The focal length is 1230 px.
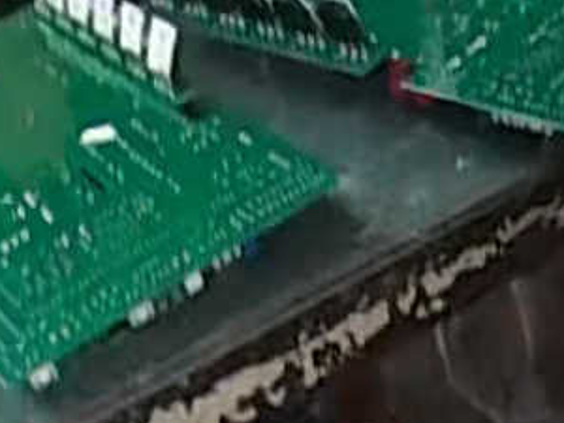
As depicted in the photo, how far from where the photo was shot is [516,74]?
1.384ft

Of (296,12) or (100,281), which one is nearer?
(100,281)

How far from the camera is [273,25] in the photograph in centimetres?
47.2

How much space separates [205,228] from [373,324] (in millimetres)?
73

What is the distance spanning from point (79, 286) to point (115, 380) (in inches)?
1.30

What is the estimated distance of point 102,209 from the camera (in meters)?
0.413

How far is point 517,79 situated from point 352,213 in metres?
0.076

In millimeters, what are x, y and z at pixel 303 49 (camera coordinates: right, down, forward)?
(8, -62, 470)

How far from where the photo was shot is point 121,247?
1.308 feet

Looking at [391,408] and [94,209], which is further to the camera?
[391,408]

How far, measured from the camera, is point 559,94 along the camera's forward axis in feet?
1.348

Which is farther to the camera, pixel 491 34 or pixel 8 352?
pixel 491 34

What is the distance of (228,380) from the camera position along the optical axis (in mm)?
408

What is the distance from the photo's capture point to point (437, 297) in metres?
0.436

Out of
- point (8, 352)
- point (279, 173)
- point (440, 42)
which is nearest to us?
point (8, 352)

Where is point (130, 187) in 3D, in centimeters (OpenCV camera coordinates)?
(-5.2, -0.8, 42.2)

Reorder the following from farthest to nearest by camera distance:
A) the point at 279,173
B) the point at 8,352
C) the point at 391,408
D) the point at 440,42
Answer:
1. the point at 391,408
2. the point at 440,42
3. the point at 279,173
4. the point at 8,352

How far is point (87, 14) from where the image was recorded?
1.652 feet

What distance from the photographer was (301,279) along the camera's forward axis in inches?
16.28

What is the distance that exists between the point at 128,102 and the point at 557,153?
0.161 meters

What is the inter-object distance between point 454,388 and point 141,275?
0.389 m

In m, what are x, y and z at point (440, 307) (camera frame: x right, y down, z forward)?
(0.057, 0.034, 0.439)

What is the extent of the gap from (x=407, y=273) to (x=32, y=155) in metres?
0.143
